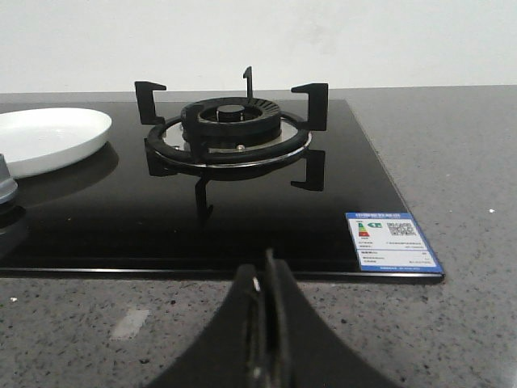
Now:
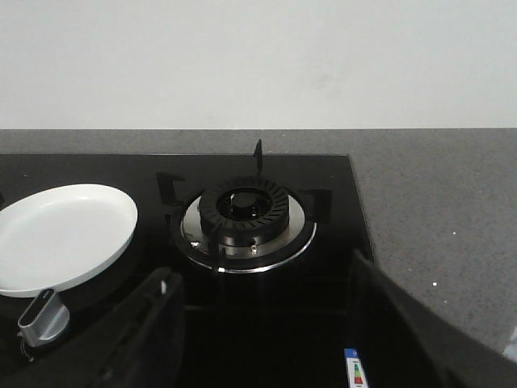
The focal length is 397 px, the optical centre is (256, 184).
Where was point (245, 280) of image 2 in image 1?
[230, 172]
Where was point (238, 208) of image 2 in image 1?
[224, 113]
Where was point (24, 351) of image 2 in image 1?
out of view
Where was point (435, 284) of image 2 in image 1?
[449, 175]
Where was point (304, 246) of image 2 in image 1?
[299, 148]
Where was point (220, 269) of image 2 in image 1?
[202, 165]
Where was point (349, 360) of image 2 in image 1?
[351, 220]
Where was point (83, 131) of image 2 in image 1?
[66, 91]
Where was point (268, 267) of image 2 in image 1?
[258, 162]
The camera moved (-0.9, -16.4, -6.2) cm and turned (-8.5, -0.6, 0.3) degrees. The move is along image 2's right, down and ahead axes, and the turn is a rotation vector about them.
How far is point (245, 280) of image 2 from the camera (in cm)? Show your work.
In image 1: (230, 172)
Lens distortion: small
With the camera's turn undone = (230, 172) rotated by (8.5, 0.6, -0.3) degrees = (234, 112)
Shift in y = 112 − 280 = -168 px
Pixels from centre = 112 − 184 = -72 px
Depth = (focal length × move down − pixels from centre × move ahead) / shift = (397 × (-16.4) − (-72) × (-6.2)) / (-168) = (-6510.8 − 446.4) / (-168) = -6957.2 / (-168) = 41.4 cm
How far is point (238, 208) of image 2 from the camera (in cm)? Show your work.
In image 1: (224, 113)
Lens distortion: small
With the camera's turn undone = (224, 113) rotated by (8.5, 0.6, -0.3) degrees = (226, 50)
Shift in y = 50 − 208 = -158 px
Pixels from centre = 50 − 184 = -134 px
Depth = (focal length × move down − pixels from centre × move ahead) / shift = (397 × (-16.4) − (-134) × (-6.2)) / (-158) = (-6510.8 − 830.8) / (-158) = -7341.6 / (-158) = 46.5 cm
